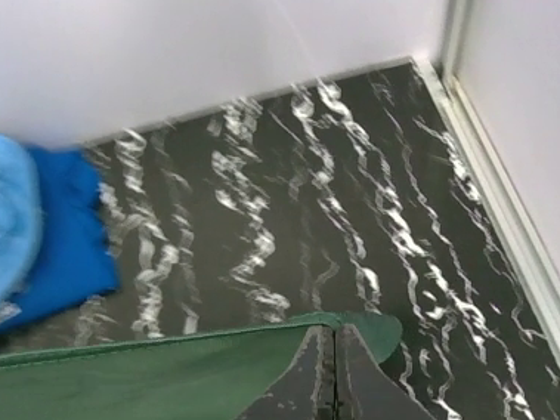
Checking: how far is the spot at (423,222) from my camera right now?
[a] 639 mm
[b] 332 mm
[a] 639 mm
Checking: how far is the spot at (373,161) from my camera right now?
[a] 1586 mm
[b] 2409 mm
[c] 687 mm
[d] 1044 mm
[c] 687 mm
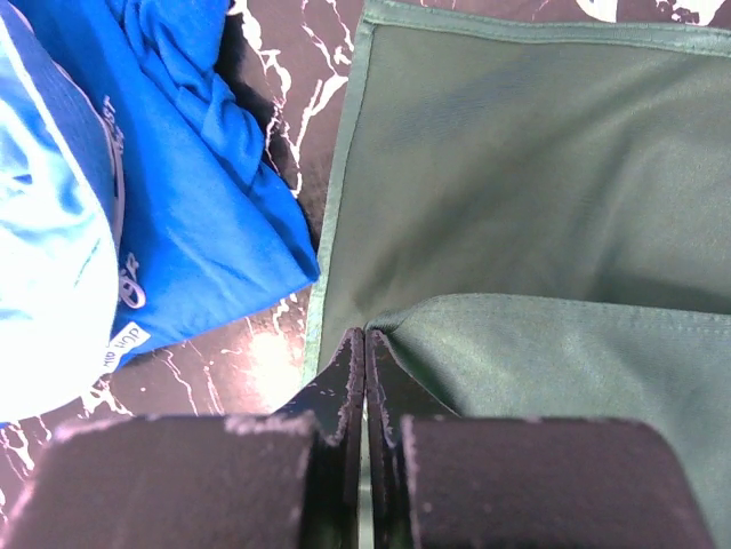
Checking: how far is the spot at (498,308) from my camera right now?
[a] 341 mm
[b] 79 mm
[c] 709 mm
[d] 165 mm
[d] 165 mm
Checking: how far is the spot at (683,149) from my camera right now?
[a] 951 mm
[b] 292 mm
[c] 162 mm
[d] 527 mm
[c] 162 mm
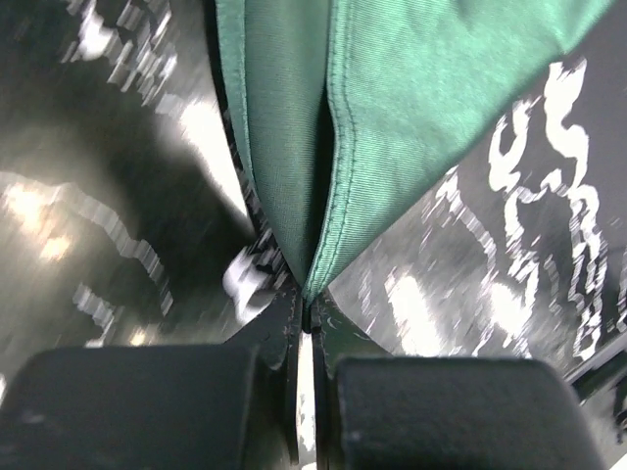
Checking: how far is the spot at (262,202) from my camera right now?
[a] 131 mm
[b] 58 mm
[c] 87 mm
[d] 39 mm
[a] 131 mm
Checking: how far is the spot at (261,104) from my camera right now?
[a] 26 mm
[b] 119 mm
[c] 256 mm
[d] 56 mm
[b] 119 mm
